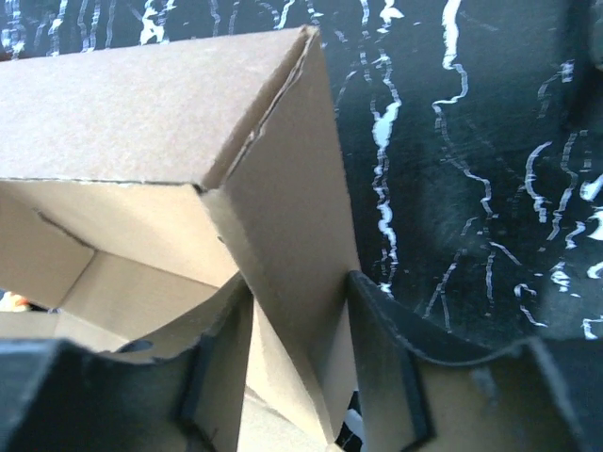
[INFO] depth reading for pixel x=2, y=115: 13.0 centimeters
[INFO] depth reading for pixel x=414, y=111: 21.6 centimeters
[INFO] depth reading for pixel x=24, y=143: 10.9 centimeters
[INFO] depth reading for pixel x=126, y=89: 11.0 centimeters
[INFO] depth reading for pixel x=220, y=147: 7.9 centimeters
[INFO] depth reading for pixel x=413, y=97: 21.7 centimeters
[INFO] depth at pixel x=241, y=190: 8.2 centimeters
